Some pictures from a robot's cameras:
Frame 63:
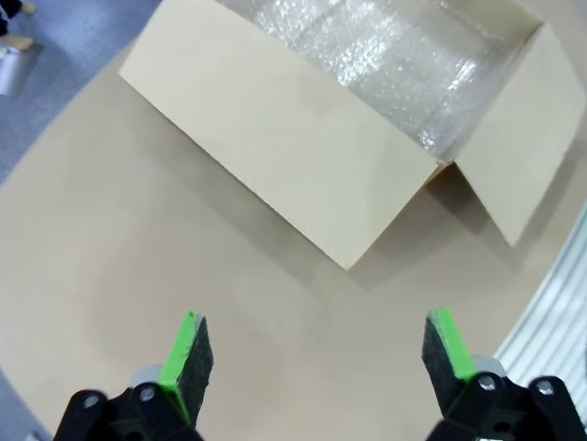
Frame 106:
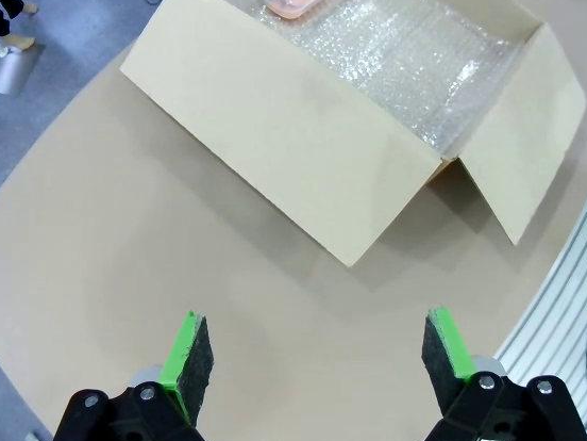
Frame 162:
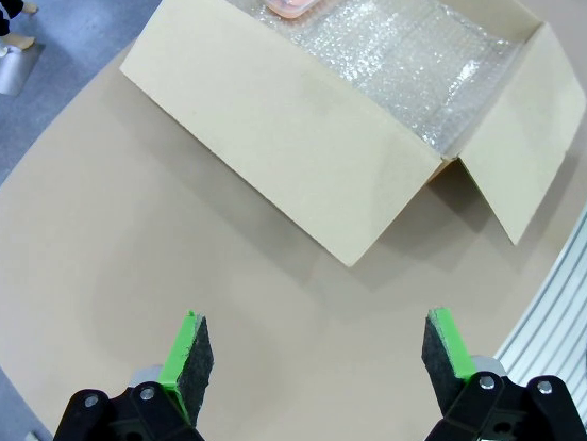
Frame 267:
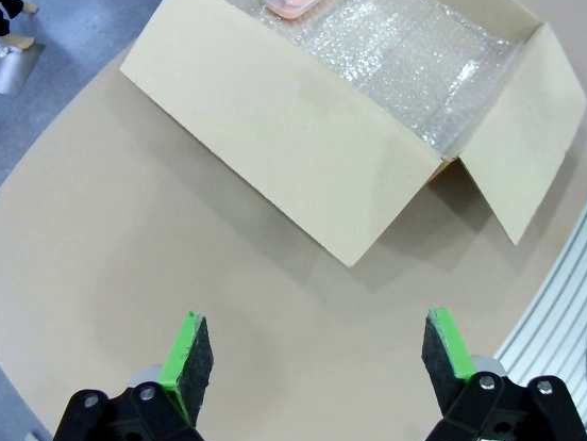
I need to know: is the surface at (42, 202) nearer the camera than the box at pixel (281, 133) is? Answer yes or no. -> no
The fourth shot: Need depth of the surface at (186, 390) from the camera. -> approx. 10.4 centimeters
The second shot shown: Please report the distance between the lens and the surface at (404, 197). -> approx. 32.5 centimeters
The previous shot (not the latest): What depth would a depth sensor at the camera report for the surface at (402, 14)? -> approx. 44.0 centimeters
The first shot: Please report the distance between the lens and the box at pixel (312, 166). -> approx. 34.5 centimeters
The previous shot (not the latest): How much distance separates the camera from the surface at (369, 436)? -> approx. 36.5 centimeters
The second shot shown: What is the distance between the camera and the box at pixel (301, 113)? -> approx. 34.0 centimeters
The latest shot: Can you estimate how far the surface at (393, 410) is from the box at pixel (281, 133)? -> approx. 30.8 centimeters
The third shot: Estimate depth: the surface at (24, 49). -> approx. 150.6 centimeters
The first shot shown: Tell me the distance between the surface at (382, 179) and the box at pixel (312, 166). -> approx. 6.4 centimeters
